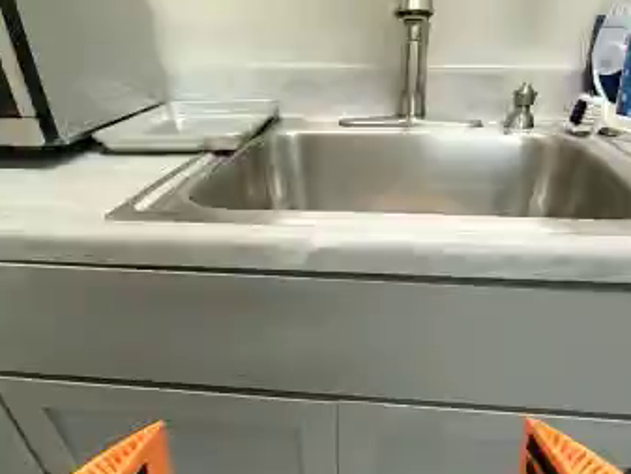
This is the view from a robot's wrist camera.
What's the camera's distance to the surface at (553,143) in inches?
30.3
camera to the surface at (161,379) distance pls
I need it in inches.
20.5
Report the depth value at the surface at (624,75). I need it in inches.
29.3
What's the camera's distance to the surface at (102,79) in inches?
31.4
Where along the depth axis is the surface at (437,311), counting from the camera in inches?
16.9
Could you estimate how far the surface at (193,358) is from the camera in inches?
19.7
